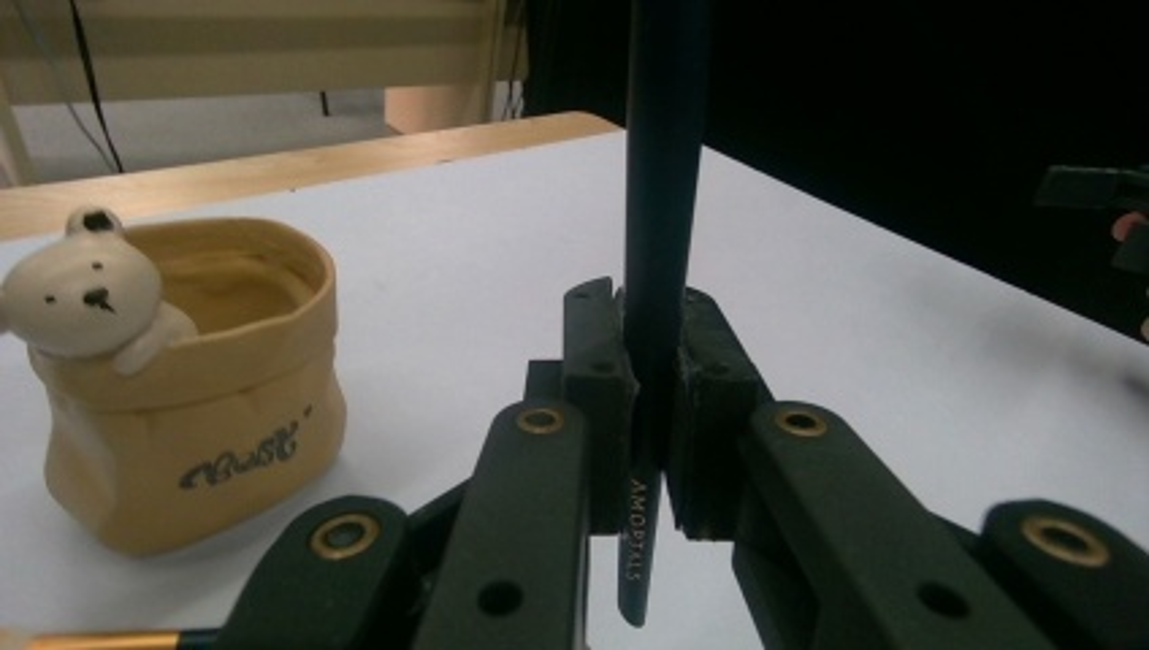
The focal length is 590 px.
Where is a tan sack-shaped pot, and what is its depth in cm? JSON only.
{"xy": [193, 440], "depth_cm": 15.8}
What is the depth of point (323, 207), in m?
0.362
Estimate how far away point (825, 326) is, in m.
0.365
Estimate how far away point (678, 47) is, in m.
0.065
